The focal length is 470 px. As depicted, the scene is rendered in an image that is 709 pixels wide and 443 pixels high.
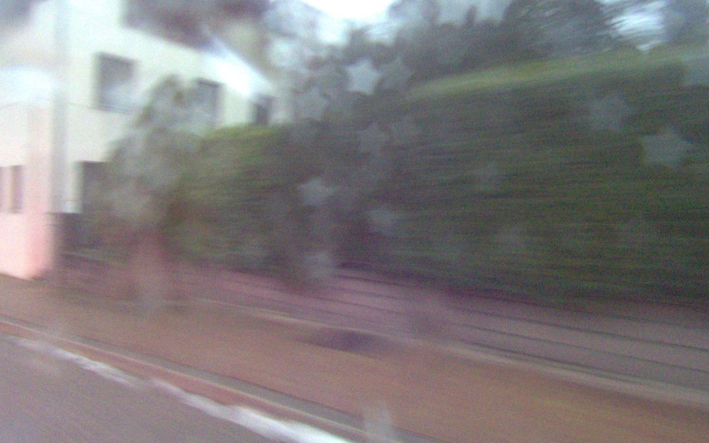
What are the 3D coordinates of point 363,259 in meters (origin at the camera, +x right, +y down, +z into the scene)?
(0.09, 0.40, 5.08)

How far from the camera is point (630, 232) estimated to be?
131 inches

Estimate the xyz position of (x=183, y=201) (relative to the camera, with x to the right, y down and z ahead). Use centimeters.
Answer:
(-240, -27, 659)

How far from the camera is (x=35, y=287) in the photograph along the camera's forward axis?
898 centimetres

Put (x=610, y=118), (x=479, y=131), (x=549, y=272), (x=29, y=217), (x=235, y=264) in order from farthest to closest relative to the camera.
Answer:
(x=29, y=217)
(x=235, y=264)
(x=479, y=131)
(x=549, y=272)
(x=610, y=118)

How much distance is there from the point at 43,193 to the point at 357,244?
27.1 feet

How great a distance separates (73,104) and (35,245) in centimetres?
305

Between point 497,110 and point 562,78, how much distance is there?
55 cm

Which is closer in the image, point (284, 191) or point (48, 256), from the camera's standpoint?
point (284, 191)

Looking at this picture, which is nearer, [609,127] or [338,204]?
[609,127]

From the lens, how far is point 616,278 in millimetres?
3417

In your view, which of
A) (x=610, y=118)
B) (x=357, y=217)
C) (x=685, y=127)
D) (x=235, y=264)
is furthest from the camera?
(x=235, y=264)

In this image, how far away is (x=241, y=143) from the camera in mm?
6159

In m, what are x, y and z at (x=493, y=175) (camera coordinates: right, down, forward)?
(1.16, -0.38, 3.95)

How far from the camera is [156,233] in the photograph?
6726 millimetres

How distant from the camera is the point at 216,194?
6.23 meters

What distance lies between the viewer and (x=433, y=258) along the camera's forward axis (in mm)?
4300

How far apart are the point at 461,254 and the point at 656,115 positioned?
1739 millimetres

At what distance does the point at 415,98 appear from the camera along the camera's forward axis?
14.6ft

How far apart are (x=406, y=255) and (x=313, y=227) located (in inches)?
47.8

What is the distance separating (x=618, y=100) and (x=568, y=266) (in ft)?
4.02

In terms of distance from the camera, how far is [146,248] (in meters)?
6.83

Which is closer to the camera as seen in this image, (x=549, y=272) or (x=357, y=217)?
(x=549, y=272)
